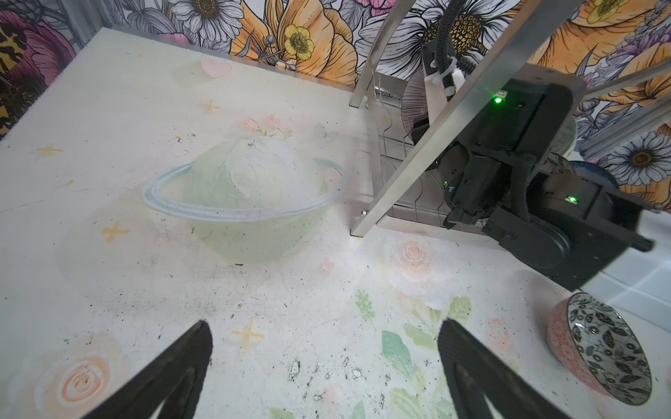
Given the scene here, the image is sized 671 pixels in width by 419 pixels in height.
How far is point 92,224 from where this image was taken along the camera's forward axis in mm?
263

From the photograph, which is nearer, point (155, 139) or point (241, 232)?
point (241, 232)

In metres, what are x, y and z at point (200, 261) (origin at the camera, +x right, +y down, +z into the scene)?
(-0.147, 0.065, 0.274)

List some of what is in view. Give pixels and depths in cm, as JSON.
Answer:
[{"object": "tilted leaf-patterned bowl", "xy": [598, 348], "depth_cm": 32.9}, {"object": "counter", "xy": [108, 182], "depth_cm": 28.9}]

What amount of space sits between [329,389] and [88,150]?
39.7 centimetres

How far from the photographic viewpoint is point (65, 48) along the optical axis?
15.44 inches

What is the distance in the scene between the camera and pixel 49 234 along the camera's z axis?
24.8 centimetres

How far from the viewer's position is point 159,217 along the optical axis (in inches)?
11.23

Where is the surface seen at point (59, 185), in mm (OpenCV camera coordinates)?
(-310, -17, 272)

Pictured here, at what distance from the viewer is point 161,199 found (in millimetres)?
295

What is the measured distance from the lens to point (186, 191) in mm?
309

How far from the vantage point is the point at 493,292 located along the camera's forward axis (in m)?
0.354

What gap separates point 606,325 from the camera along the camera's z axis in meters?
0.329

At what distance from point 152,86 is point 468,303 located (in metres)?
0.570

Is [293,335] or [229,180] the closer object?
[293,335]

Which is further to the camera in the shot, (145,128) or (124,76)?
(124,76)

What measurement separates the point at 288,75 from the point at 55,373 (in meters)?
0.488

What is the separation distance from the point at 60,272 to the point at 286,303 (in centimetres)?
22.9
